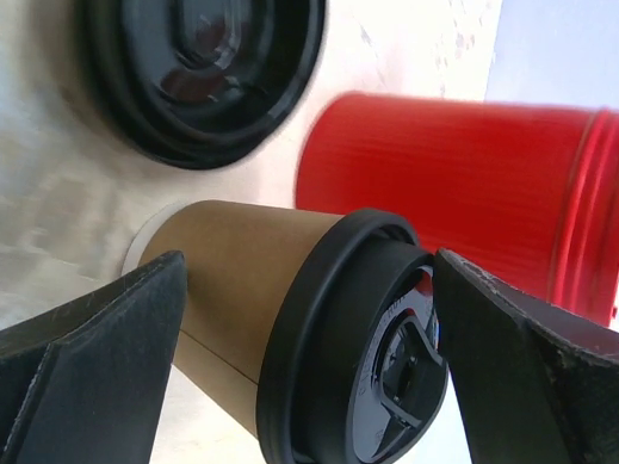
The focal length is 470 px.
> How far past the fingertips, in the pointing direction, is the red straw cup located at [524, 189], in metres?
Around 0.043 metres.
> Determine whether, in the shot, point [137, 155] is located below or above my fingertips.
Above.
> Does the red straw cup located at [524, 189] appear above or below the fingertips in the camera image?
Above.
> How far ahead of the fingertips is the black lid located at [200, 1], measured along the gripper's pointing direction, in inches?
Around 2.7 inches.
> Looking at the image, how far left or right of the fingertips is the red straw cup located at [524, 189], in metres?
Right: 0.086 metres.
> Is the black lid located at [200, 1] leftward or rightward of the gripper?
Left.
